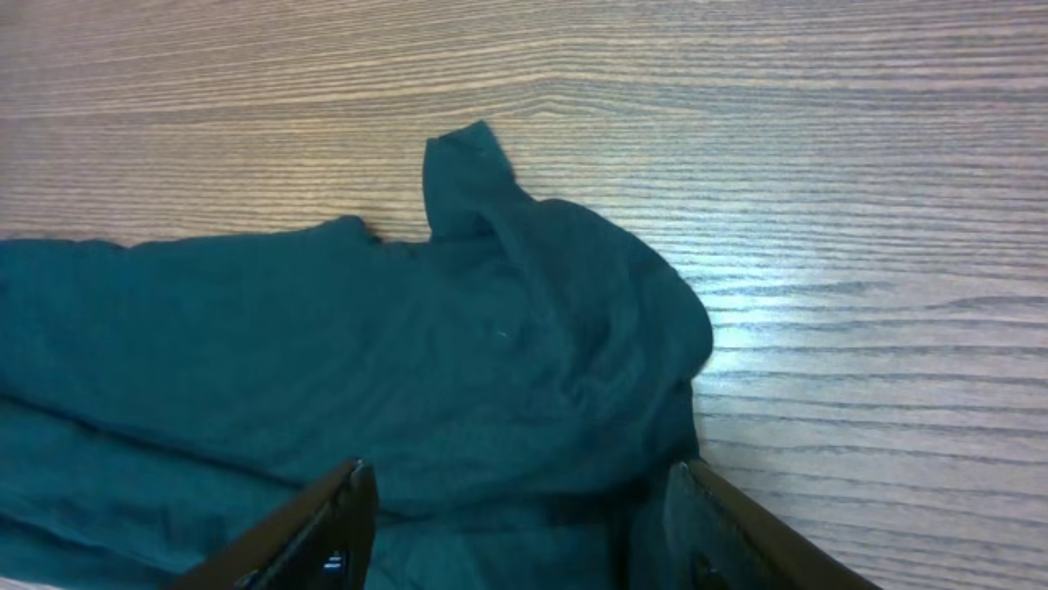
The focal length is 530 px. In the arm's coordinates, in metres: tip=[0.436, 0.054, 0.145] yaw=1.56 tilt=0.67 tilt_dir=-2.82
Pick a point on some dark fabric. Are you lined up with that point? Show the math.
Dark fabric: at (478, 358)
Where the gripper would land if lowered vertically: (604, 436)
Error right in the image ≈ -0.061 m
Error up in the image ≈ 0.036 m
Image right, in the arm's axes = (cos(yaw), sin(yaw)) = (cos(1.56), sin(1.56)) = (0.011, 1.000)
Image up, in the arm's axes = (-sin(yaw), cos(yaw)) = (-1.000, 0.011)
Move = error right × image right + error up × image up = -0.061 × (0.011, 1.000) + 0.036 × (-1.000, 0.011) = (-0.037, -0.061) m
Target = tip + move = (0.436, 0.054) + (-0.037, -0.061) = (0.399, -0.007) m
Distance to move = √((-0.037)² + (-0.061)²) = 0.071 m
Lined up (within 0.02 m)? 0.071 ≥ 0.02, so no
